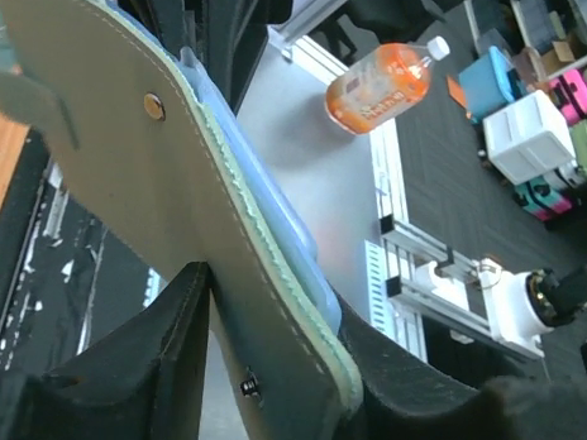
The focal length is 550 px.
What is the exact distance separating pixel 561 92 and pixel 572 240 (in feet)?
4.277

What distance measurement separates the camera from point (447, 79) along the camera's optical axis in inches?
163.69

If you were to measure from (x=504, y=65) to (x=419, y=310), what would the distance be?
3.830 m

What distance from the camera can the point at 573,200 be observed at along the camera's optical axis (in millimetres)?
4173

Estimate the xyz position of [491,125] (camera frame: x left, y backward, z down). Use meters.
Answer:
(-1.434, -4.031, -0.688)

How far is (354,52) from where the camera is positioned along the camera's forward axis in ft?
8.825

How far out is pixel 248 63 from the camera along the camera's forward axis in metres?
0.181

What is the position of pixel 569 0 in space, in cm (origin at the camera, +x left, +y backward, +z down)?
(-222.8, -446.3, -177.6)

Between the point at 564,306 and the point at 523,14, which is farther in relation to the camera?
the point at 523,14

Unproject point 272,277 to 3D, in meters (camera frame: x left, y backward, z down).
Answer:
(0.004, -0.102, 0.011)

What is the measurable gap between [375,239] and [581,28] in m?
4.401

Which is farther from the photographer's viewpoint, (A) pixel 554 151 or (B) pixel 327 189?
(A) pixel 554 151

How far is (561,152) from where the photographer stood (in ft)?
12.376

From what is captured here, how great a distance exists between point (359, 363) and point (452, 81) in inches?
174.20

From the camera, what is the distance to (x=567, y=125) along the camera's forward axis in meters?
4.069

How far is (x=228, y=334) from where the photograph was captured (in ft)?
0.420

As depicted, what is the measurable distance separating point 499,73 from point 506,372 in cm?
352.0

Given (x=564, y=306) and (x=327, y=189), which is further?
(x=564, y=306)

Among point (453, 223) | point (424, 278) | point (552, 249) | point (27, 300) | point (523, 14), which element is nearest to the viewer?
point (27, 300)

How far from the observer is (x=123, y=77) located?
0.125 metres

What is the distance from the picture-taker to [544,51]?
4.592m

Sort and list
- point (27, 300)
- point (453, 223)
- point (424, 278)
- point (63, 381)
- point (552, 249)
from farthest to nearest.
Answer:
point (552, 249)
point (453, 223)
point (424, 278)
point (27, 300)
point (63, 381)
